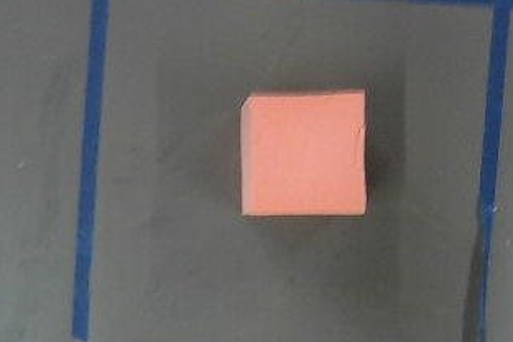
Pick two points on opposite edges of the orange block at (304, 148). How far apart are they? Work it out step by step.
Actual size: about 6.2 cm
Edge pixels: (304, 94), (304, 214)
Size in pixels = 214 - 94 = 120 px
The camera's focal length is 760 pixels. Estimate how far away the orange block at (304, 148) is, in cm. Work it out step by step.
Distance = focal length * actual size / size in pixels = 760 * 6.2 / 120 = 39.3 cm
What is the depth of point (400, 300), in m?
0.461
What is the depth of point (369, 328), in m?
0.462
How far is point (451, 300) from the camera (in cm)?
46.1
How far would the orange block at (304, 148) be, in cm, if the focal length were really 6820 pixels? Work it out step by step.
Distance = focal length * actual size / size in pixels = 6820 * 6.2 / 120 = 352.4 cm
